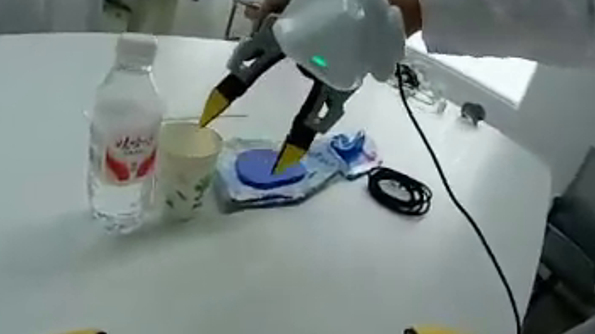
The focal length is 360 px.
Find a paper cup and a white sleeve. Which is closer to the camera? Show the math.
Paper cup: at (190, 148), depth ≈ 33.1 cm
White sleeve: at (477, 11), depth ≈ 22.9 cm
Comparison: 22.9 < 33.1
Answer: white sleeve
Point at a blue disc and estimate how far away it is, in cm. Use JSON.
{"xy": [255, 163], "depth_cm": 47.6}
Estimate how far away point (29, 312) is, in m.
0.21
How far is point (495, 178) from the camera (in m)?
0.81
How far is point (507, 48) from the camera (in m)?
0.24
